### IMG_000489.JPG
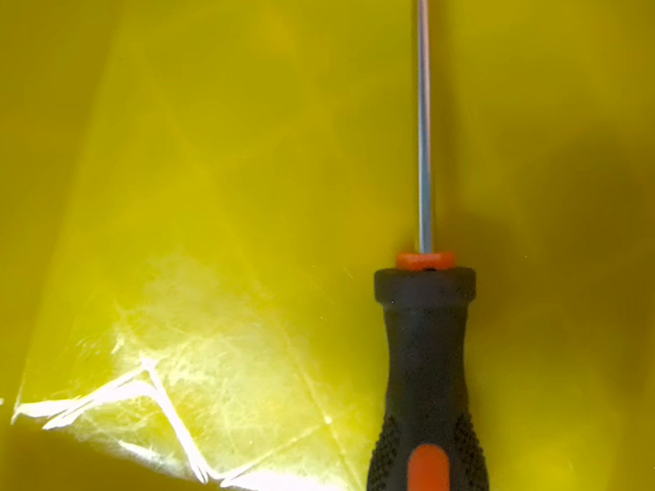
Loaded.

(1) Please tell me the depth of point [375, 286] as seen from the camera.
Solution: Around 129 mm
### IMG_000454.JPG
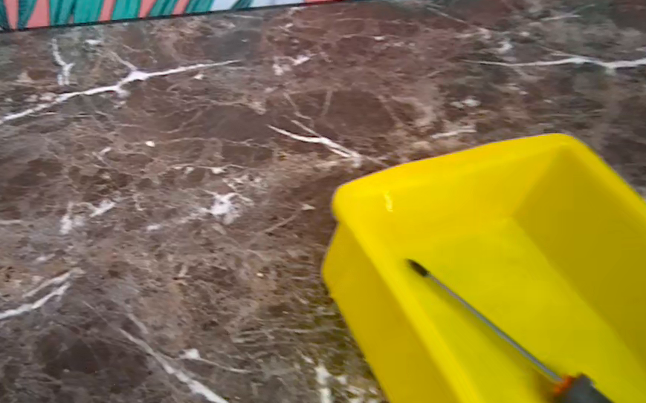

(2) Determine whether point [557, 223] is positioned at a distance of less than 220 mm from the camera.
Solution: No
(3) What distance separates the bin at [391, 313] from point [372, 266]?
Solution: Around 24 mm
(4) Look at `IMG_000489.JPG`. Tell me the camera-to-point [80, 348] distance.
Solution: Around 160 mm
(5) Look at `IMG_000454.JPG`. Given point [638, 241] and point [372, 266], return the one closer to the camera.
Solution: Point [372, 266]
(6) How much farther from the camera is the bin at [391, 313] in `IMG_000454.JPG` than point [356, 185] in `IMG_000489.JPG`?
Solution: 134 mm
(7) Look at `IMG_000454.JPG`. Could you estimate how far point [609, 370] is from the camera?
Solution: Around 363 mm
